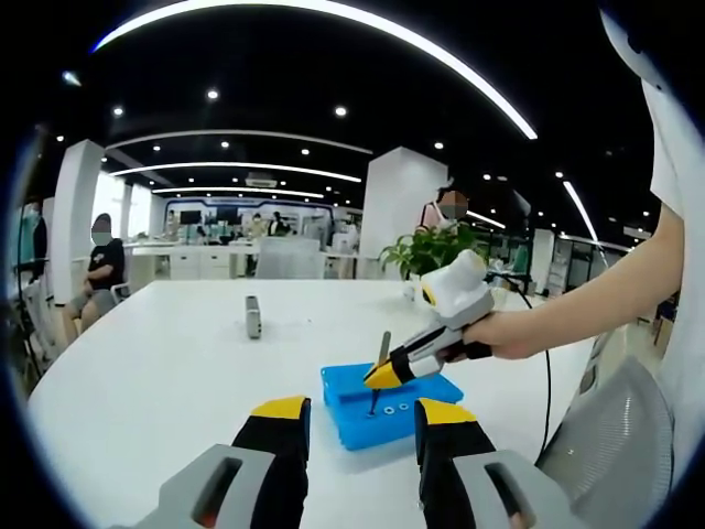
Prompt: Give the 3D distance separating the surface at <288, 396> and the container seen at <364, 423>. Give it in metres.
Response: 0.15 m

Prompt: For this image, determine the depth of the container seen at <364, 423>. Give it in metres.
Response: 0.21 m

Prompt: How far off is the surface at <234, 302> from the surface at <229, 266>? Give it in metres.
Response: 1.94 m

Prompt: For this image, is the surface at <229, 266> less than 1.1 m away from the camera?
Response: no

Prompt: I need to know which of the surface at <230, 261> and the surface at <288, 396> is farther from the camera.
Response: the surface at <230, 261>

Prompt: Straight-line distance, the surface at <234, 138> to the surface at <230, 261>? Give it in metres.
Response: 2.56 m

